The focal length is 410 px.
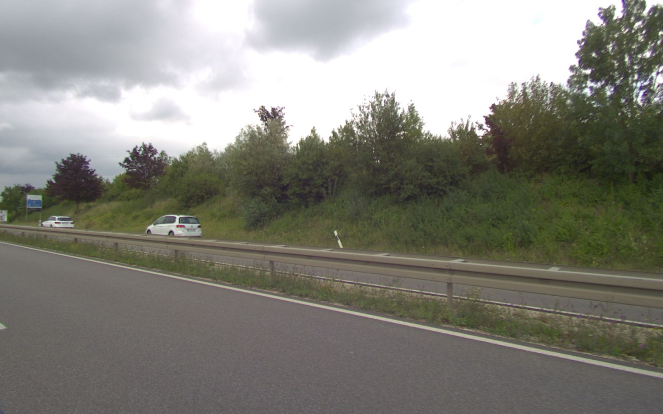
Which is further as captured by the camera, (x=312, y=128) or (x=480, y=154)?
(x=312, y=128)

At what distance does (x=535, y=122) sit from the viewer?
22326mm

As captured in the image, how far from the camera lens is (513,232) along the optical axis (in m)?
19.2

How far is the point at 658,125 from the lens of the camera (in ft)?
57.6

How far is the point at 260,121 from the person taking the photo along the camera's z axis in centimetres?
3663

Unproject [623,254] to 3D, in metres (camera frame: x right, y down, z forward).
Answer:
(10.85, 1.72, 15.96)

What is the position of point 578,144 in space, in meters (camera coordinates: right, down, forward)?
(11.26, -2.76, 19.37)

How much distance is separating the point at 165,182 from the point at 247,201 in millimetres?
33007

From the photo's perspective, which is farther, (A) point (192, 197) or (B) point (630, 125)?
(A) point (192, 197)

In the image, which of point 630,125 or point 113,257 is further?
point 630,125

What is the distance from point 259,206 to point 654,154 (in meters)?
22.8

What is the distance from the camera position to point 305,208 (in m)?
30.8

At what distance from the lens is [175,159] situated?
5493 centimetres

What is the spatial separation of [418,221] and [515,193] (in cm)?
522

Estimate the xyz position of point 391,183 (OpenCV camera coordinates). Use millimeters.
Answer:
(4025, -1574, 27833)

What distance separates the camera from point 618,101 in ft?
58.8

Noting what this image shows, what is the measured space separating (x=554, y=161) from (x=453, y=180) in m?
5.31

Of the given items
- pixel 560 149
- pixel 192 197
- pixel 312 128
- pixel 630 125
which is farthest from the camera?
pixel 192 197

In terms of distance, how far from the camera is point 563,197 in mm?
20530

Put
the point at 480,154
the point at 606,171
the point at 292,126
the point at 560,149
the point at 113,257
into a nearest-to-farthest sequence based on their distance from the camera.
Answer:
1. the point at 113,257
2. the point at 606,171
3. the point at 560,149
4. the point at 480,154
5. the point at 292,126

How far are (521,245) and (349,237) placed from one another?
942cm

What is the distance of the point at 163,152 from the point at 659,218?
202 ft

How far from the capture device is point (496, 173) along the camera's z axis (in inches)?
936
